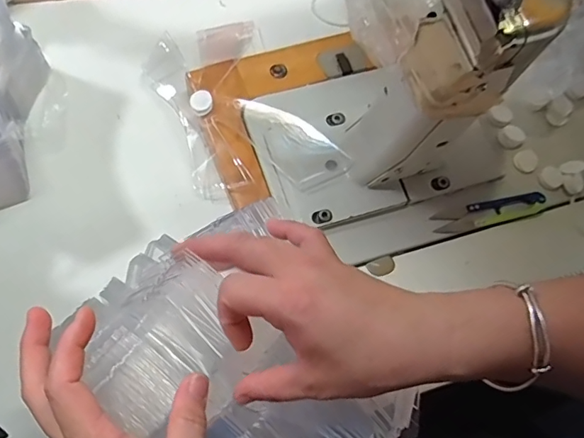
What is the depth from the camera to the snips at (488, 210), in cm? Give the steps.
Edge pixels: (431, 220), (543, 194)
Real size across the line of sight ≈ 10.3 cm
Size in pixels = √((543 - 431)² + (220 - 194)²) = 115 px
Focal length ≈ 490 px
Distance = focal length × real size / size in pixels = 490 × 10.3 / 115 = 43.9 cm
